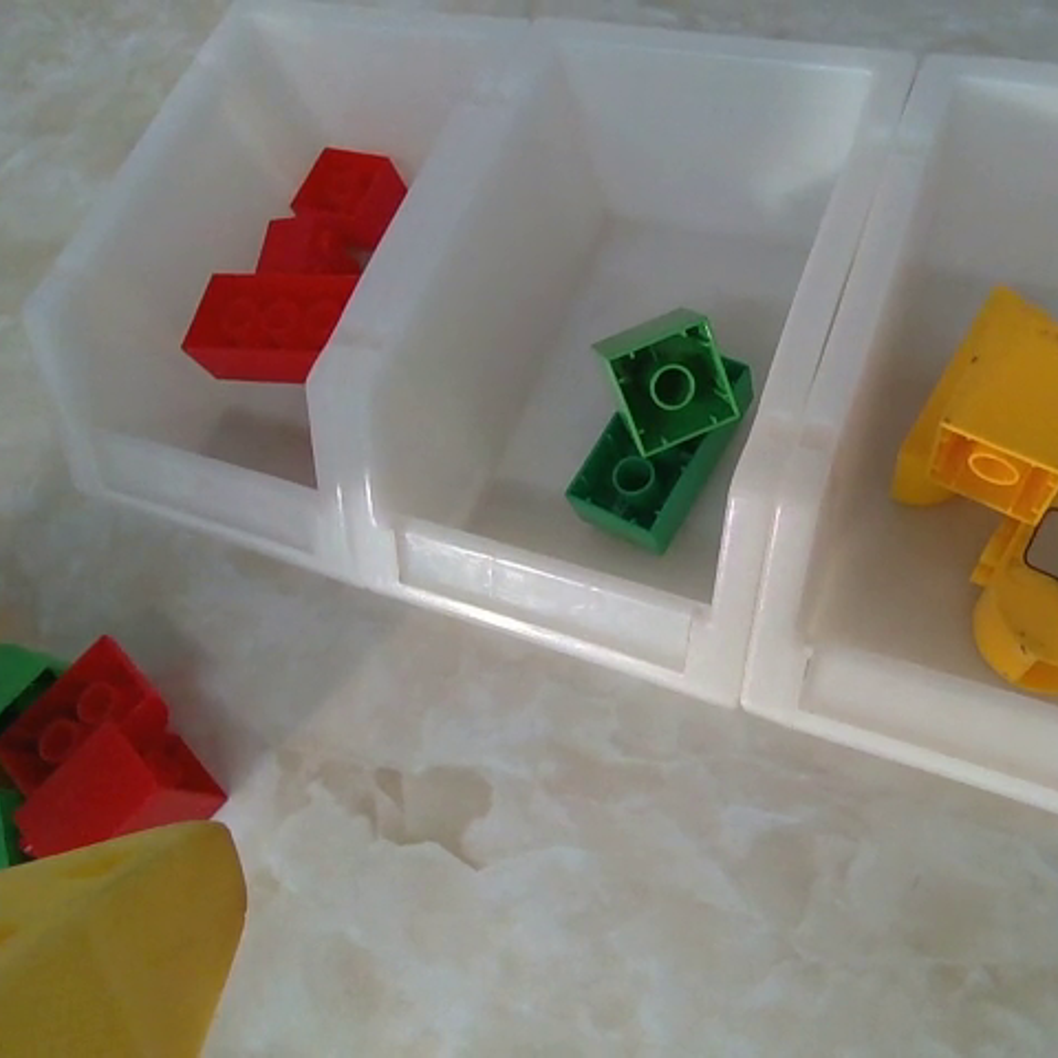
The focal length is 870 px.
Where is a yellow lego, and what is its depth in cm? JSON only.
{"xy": [999, 430], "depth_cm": 20.5}
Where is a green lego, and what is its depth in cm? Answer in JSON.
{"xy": [666, 373], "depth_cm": 25.4}
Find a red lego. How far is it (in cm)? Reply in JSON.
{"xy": [358, 188], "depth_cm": 33.5}
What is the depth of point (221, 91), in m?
0.300
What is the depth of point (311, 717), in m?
0.283
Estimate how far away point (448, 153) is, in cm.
25.8
